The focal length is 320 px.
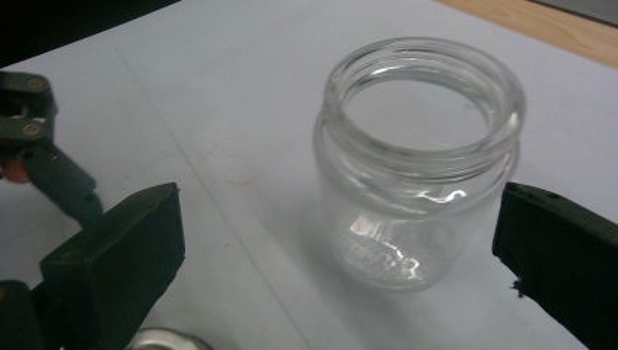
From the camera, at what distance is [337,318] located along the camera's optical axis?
159 millimetres

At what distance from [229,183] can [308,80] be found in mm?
119

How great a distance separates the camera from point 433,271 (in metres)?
0.168

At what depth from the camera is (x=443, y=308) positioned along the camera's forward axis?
0.156 meters

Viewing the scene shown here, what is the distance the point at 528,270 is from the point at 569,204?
19mm

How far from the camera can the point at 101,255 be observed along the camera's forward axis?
57mm

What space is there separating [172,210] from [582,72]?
310mm

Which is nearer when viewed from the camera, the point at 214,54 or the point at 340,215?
the point at 340,215

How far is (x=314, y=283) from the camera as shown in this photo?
17.1 cm

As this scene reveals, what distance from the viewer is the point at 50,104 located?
13.9 centimetres

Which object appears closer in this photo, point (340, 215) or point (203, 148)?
point (340, 215)

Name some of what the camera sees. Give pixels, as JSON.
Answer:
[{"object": "jar", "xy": [419, 164]}]

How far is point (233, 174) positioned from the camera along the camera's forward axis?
0.223 metres

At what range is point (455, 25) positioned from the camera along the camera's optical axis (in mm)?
304

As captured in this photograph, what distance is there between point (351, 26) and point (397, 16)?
0.161ft

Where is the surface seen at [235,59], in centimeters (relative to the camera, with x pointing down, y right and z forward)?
(-11.3, -7.1, 30.8)

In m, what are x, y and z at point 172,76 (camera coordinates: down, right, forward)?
(-0.094, -0.129, 0.301)

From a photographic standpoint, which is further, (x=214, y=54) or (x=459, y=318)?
(x=214, y=54)
